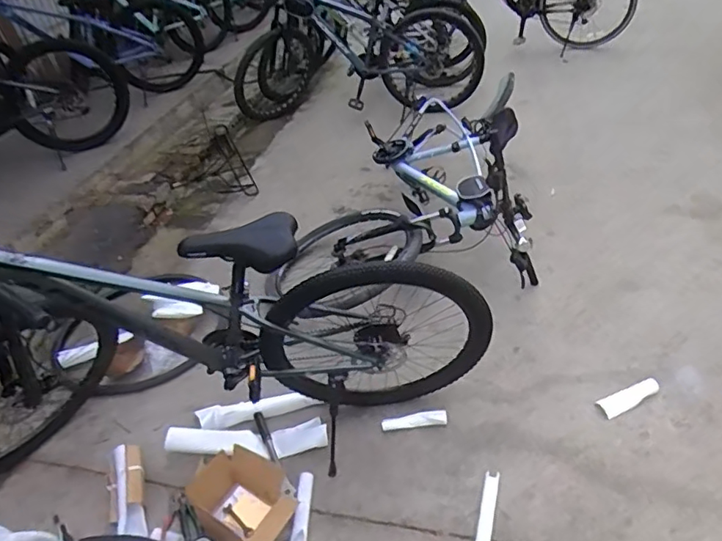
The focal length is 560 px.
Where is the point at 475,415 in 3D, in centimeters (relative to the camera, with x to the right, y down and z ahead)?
(36.9, 46.5, 180.6)

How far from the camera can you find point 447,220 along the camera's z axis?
88.15 inches

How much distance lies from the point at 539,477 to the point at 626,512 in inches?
9.16

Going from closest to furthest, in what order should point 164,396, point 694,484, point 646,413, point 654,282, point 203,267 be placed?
1. point 694,484
2. point 646,413
3. point 164,396
4. point 654,282
5. point 203,267

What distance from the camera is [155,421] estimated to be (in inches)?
76.46

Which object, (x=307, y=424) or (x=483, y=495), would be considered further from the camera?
(x=307, y=424)

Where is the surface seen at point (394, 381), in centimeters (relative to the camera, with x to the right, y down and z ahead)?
(10.9, 36.2, 183.8)

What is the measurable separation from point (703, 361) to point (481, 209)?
3.016 ft

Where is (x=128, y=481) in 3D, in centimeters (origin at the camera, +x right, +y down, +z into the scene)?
(-66.9, 60.9, 163.8)

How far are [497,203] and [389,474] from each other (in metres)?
1.06

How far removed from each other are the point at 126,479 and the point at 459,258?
4.625 feet

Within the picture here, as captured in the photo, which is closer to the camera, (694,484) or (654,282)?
(694,484)

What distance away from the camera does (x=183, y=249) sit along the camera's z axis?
1257mm

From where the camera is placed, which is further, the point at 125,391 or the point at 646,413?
the point at 125,391

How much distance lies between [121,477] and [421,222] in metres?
1.38

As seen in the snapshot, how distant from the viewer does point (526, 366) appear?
193.8 centimetres

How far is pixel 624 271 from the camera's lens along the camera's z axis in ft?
7.66

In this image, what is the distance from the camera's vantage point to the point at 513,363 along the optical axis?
1.95 m

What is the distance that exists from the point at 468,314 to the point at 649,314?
3.029 feet

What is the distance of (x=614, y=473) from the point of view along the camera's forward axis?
1591 millimetres

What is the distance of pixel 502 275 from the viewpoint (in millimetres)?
2246

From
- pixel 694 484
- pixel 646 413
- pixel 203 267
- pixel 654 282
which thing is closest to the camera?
pixel 694 484

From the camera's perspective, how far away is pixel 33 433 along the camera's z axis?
1884 millimetres
